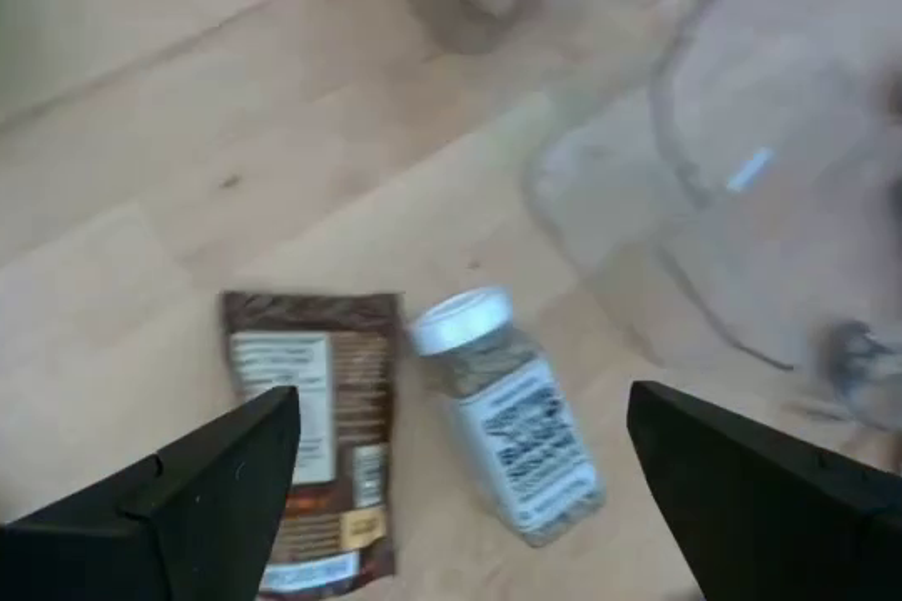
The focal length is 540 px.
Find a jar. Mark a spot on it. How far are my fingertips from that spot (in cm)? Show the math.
Where the fingertips would meet: pixel (460, 400), depth ≈ 11.0 cm
Jar: pixel (485, 361), depth ≈ 21.5 cm
Ahead = object depth - fingertip depth = 21.5 - 11.0 = 10.5 cm
Right of the fingertips ≈ 2.0 cm
Down from the fingertips ≈ 0.3 cm
Straight-line distance = sqrt(ahead^2 + right^2 + down^2) = sqrt(10.5^2 + 2.0^2 + 0.3^2) = 10.7 cm
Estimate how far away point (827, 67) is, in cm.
33.1
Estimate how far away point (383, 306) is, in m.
0.240
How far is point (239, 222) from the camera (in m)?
0.227
